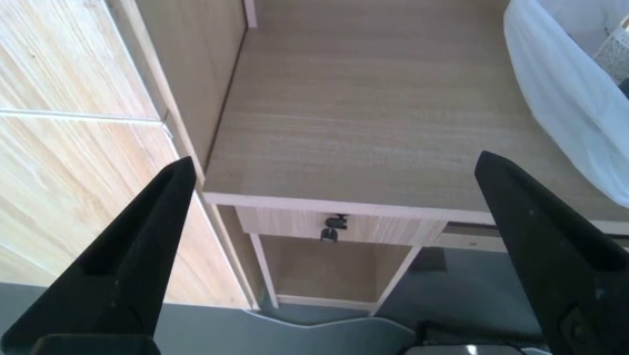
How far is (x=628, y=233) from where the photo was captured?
1.455 ft

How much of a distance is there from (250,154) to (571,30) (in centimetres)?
50.9

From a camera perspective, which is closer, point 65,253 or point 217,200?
point 217,200

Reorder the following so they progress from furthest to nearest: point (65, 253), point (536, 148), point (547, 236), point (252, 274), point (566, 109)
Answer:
point (252, 274)
point (65, 253)
point (536, 148)
point (566, 109)
point (547, 236)

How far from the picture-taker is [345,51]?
0.579m

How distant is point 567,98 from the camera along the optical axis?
1.415ft

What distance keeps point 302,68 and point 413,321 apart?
30.96 inches

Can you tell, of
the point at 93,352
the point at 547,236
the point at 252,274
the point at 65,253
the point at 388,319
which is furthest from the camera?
the point at 388,319

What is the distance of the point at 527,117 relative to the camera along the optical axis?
0.519 metres

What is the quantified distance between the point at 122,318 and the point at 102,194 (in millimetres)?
459

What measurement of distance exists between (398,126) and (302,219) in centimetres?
17.8

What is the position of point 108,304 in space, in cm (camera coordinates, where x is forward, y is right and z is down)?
(7.3, -4.3, 2.6)

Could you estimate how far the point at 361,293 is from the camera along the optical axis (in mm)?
952

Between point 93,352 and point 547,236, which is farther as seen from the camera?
point 547,236

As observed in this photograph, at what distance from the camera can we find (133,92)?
1.038 feet

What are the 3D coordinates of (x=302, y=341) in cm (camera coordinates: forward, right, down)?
(98.2, -3.4, 44.0)

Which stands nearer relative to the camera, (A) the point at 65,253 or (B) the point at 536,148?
(B) the point at 536,148

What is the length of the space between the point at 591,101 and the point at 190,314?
99.4cm

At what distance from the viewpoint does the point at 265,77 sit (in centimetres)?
53.9

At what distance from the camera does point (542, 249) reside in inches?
3.85

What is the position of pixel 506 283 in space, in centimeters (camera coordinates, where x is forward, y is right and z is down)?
(109.5, 55.8, 31.0)

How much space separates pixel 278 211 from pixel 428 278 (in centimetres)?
76.0

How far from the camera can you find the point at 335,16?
63.1cm
